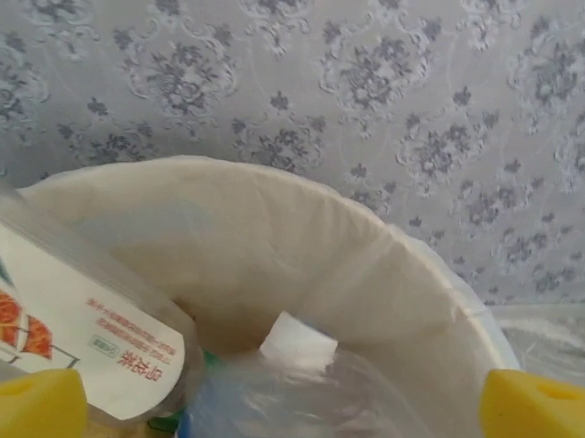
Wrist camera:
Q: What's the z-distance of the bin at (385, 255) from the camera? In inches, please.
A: about 7.7 inches
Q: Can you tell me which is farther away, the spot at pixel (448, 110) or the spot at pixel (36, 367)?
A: the spot at pixel (448, 110)
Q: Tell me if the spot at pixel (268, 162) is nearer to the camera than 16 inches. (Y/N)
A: Y
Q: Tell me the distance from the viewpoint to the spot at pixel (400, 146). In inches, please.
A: about 12.6 inches
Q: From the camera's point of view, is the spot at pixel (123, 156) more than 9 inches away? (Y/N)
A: Y
